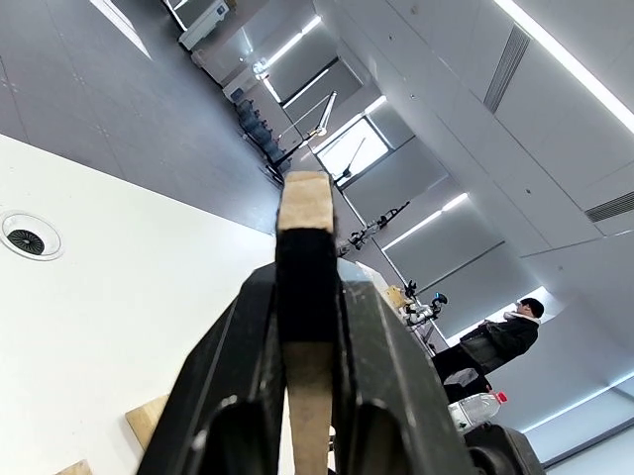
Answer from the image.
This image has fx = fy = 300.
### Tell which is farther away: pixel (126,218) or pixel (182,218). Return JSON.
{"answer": "pixel (182,218)"}

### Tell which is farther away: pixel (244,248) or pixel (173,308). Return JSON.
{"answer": "pixel (244,248)"}

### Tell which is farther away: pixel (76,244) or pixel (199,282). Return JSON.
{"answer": "pixel (199,282)"}

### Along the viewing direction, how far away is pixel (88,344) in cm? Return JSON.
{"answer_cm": 28.1}

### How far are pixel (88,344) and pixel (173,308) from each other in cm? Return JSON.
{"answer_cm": 12.6}

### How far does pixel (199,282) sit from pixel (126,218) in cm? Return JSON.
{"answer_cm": 14.0}

